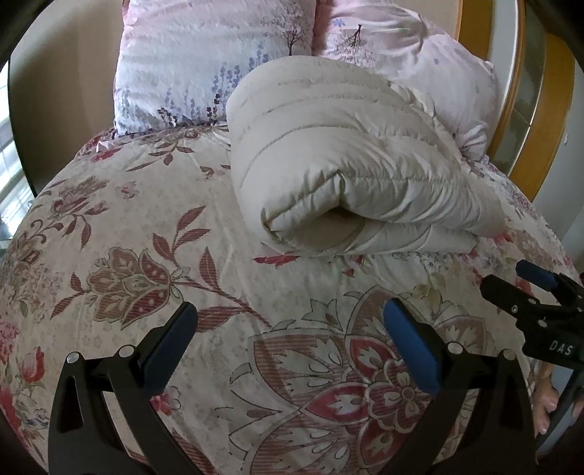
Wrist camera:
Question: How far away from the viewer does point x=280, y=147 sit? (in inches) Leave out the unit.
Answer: 4.4

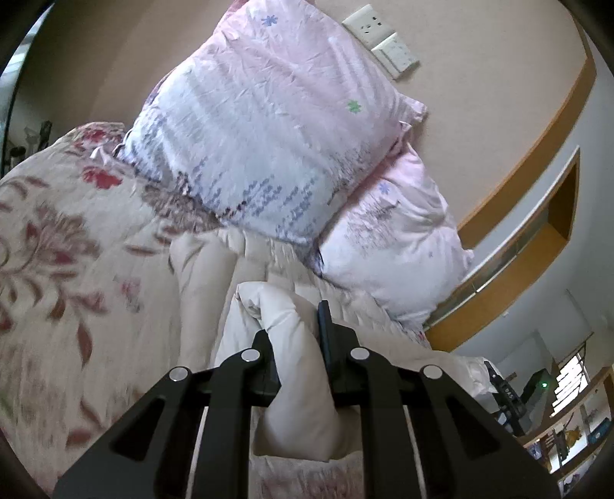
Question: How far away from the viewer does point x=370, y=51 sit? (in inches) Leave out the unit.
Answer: 13.2

